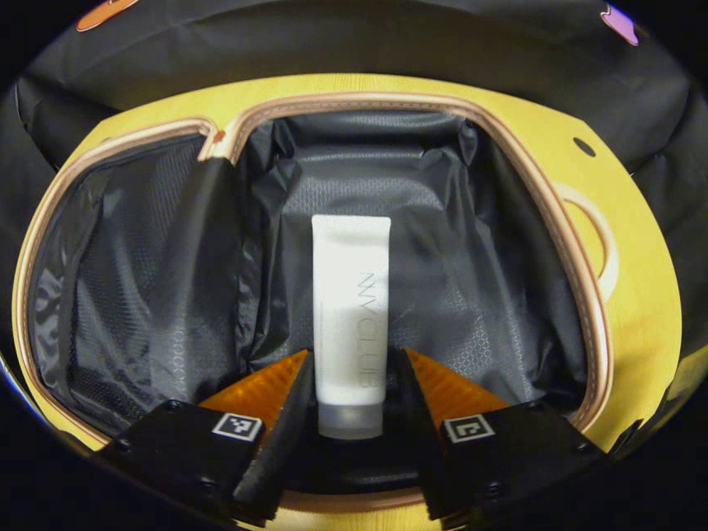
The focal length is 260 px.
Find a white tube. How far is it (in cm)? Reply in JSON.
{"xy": [345, 373], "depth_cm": 12.4}
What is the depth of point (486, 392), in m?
0.086
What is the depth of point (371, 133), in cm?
21.2
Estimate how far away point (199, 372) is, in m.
0.093
